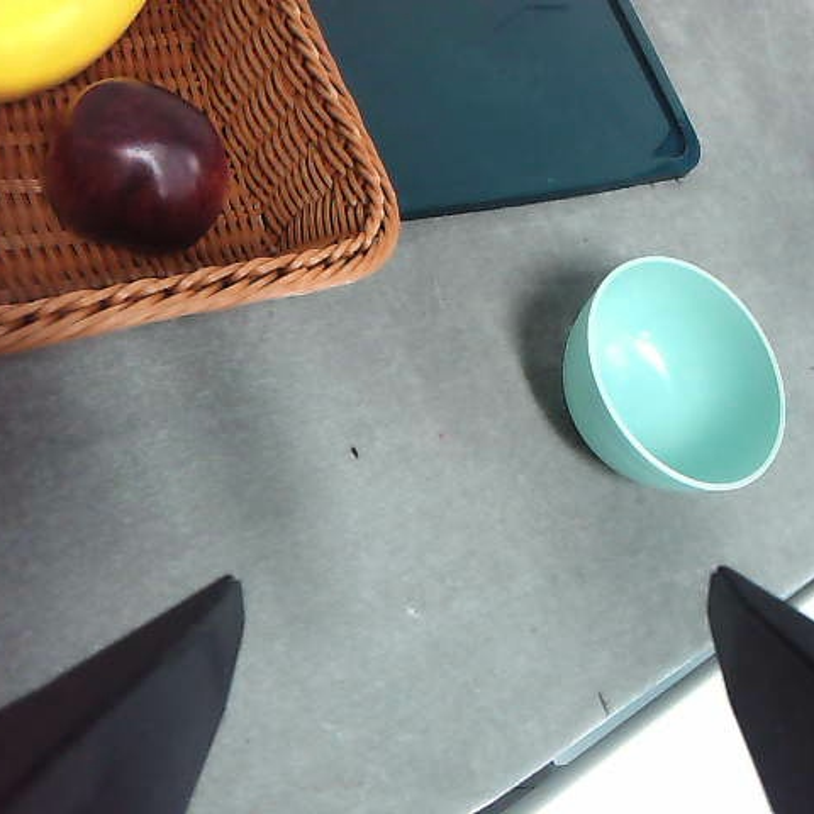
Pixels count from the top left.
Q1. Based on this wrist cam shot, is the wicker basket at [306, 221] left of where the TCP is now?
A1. yes

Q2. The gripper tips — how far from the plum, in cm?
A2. 21 cm

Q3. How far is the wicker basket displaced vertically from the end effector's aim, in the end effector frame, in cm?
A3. up 3 cm

